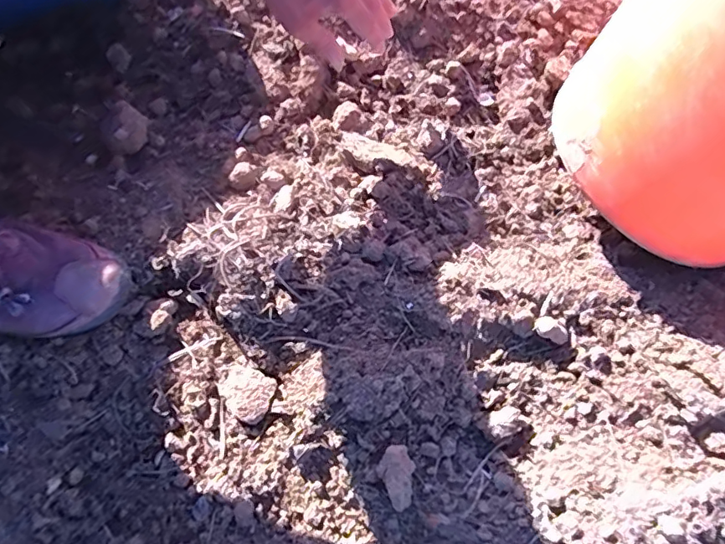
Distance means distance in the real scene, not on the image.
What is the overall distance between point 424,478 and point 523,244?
0.233 metres

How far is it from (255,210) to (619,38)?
0.341 meters

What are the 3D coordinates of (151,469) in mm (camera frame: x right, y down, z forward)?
(-169, 159, 412)

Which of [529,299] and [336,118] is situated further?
[336,118]

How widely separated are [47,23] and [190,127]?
7.98 inches

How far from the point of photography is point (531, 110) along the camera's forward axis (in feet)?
1.792

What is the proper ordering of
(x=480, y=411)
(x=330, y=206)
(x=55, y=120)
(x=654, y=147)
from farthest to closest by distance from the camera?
1. (x=55, y=120)
2. (x=330, y=206)
3. (x=480, y=411)
4. (x=654, y=147)

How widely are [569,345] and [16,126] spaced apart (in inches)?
23.48

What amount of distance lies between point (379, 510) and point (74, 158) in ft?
1.492

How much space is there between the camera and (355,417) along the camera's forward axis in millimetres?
406

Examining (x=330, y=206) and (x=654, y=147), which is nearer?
(x=654, y=147)

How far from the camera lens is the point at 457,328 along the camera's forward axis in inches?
17.37

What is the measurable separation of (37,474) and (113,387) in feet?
0.266

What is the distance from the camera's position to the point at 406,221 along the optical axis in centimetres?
50.8

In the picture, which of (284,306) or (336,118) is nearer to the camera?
(284,306)

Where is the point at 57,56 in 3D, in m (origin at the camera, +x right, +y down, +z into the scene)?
(-0.345, -0.244, 0.582)

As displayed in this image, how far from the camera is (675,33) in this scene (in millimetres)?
352

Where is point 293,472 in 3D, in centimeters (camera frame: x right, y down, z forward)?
(-5.4, 15.7, 40.4)

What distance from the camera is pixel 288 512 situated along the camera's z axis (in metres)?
0.400

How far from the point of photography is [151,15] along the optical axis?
571 millimetres

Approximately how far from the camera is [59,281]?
412mm

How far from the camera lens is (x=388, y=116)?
582 mm

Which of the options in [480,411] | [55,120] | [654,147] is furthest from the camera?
[55,120]
